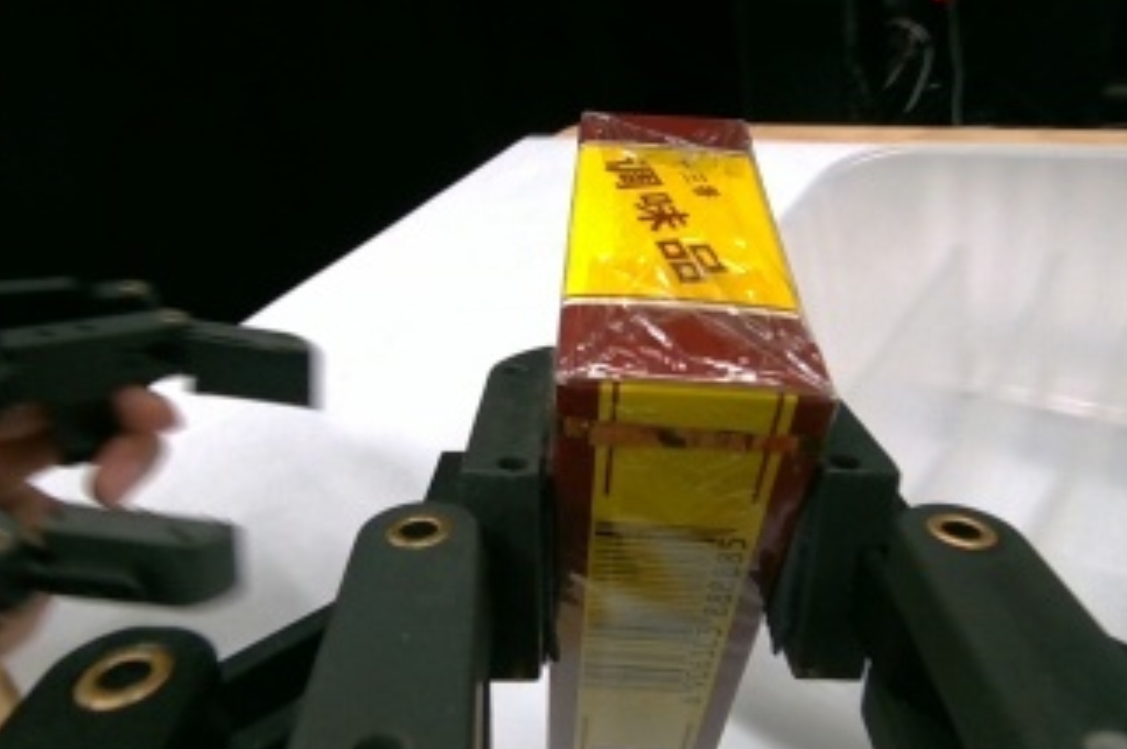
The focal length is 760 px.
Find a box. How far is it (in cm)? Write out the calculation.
Pixel: (698, 400)
Edge pixels: (553, 455), (812, 465)
Span in pixels = sqrt((812 - 553)^2 + (465 - 455)^2) = 259 px
True span ≈ 2.6 cm
Depth = focal length * true span / span in pixels = 760 * 2.6 / 259 = 7.6 cm
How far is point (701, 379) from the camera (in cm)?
7.2
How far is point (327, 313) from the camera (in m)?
0.502
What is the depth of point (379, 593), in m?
0.064
